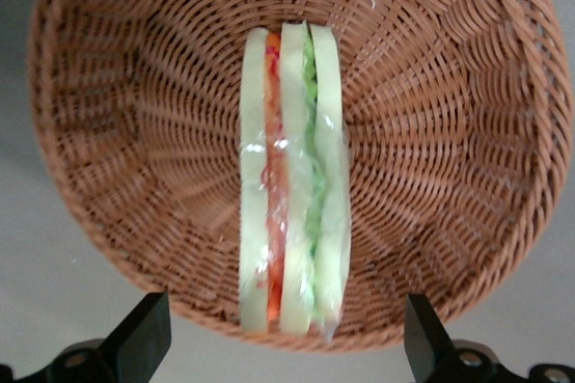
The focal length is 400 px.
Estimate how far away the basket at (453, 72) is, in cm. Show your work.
True size ~ 29.0 cm
Edge pixels: (36, 133), (572, 133)
Size in pixels = 572 - 36 = 536 px
Depth = focal length * true size / size in pixels = 400 * 29.0 / 536 = 21.6 cm
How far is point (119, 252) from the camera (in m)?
0.273
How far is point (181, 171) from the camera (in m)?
0.281
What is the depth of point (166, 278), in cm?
28.5
